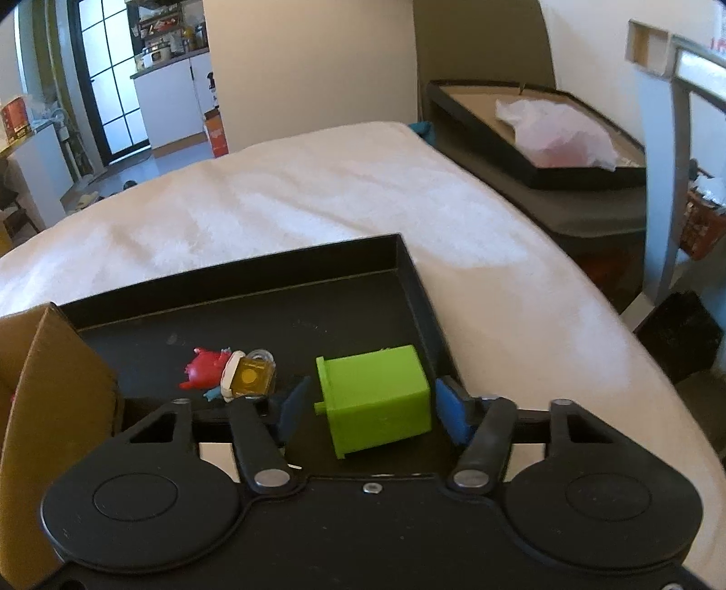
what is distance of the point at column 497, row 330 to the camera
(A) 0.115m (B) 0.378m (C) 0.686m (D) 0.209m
D
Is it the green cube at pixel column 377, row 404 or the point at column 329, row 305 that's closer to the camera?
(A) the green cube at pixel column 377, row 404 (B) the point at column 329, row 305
A
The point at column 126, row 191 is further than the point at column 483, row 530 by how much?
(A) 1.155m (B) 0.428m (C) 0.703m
B
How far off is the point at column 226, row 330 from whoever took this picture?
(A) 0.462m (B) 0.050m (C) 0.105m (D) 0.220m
D
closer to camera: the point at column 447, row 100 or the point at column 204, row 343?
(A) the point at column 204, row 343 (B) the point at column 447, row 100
A
